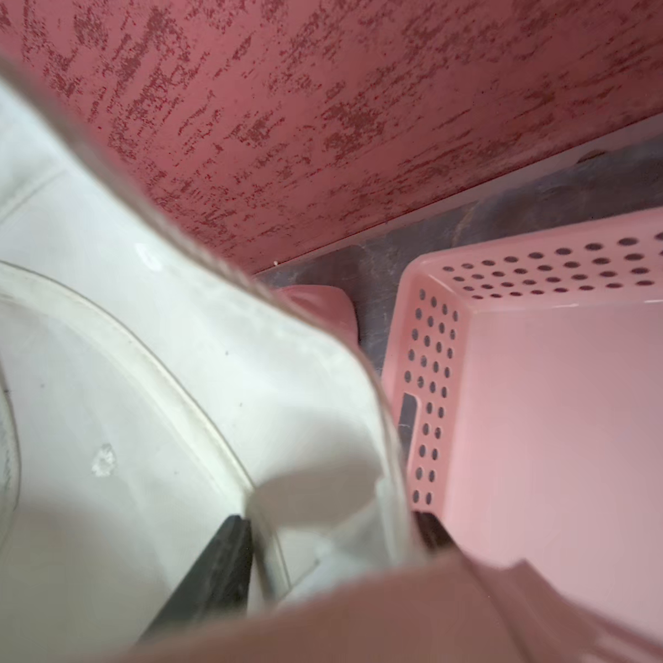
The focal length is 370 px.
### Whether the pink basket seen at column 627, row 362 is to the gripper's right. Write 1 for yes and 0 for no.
1

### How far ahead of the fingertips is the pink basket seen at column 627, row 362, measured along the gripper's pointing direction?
13.5 centimetres

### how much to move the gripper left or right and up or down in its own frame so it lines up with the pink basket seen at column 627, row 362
18.6 centimetres to the right / 3.5 centimetres down

